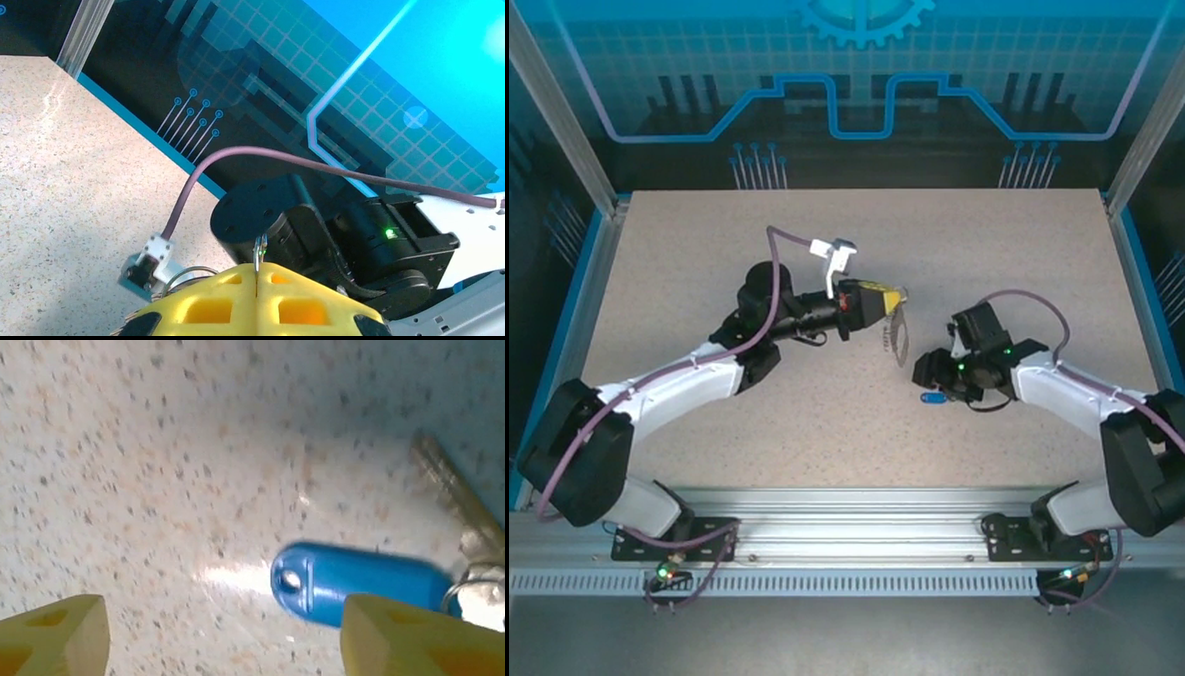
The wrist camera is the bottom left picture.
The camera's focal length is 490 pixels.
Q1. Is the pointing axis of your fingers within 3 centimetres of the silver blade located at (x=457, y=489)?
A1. nope

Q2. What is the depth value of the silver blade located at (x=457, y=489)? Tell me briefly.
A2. Roughly 11.1 centimetres from the viewpoint.

